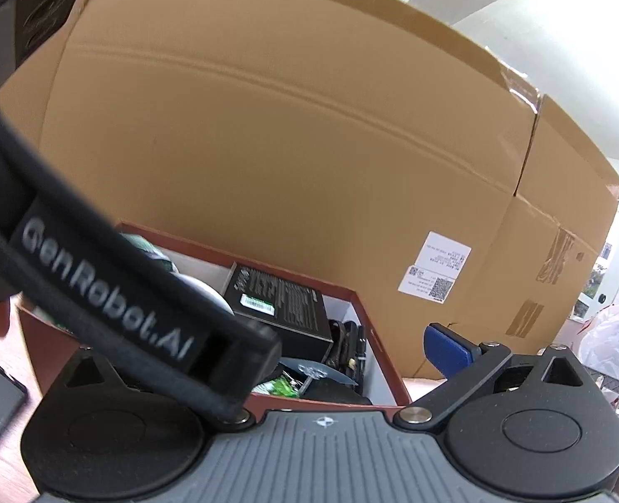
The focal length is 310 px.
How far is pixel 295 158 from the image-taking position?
33.3cm

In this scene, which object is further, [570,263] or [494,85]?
[570,263]

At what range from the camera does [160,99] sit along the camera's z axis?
0.299 m

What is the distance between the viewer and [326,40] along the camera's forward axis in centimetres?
29.2

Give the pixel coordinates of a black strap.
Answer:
(109, 289)

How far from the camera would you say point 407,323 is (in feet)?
1.386

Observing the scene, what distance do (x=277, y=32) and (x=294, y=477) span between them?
0.373 meters

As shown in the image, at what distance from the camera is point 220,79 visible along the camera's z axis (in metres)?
0.298

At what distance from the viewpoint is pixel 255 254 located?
1.205 feet

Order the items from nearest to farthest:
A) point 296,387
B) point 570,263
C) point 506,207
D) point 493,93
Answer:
point 296,387 → point 493,93 → point 506,207 → point 570,263

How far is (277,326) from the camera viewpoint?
0.243 meters

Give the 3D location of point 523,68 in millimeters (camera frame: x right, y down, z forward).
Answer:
(1238, -1077, 1272)

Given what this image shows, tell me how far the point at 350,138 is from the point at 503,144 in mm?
215

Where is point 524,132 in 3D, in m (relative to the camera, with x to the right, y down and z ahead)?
(0.299, -0.167, 0.339)

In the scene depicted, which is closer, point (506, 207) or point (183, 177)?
point (183, 177)

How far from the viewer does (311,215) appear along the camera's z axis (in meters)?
0.356

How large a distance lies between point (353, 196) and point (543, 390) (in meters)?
0.314

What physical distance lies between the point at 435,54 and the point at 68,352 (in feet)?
1.481
